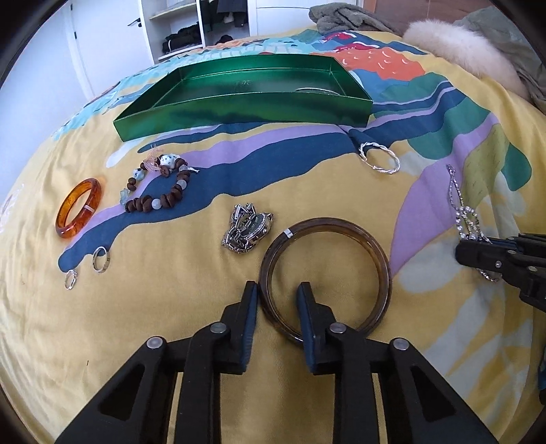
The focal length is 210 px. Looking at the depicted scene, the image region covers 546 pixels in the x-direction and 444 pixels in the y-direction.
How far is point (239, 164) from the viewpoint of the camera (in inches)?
6.34

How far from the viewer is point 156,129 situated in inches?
7.59

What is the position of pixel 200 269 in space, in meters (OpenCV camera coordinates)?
(-0.046, 0.022, 0.117)

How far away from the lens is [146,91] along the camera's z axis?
21.9 centimetres

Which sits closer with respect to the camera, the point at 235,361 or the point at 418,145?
the point at 235,361

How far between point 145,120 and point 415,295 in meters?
0.295

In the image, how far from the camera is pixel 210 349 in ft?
0.218

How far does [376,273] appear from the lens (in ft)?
0.361

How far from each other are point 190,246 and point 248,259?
0.039 meters

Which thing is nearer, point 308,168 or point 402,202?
point 402,202

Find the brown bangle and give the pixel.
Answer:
(324,277)

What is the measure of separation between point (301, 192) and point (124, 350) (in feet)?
0.528

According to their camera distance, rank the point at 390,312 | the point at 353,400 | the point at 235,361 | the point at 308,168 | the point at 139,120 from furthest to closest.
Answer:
the point at 139,120 > the point at 308,168 > the point at 390,312 > the point at 235,361 > the point at 353,400

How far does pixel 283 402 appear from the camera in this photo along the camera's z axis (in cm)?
7.7

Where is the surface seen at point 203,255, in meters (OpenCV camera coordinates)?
(-0.045, 0.014, 0.122)

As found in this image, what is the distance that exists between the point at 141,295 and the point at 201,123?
179mm

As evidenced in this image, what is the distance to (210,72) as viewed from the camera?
0.300m

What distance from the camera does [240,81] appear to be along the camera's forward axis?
0.268 meters
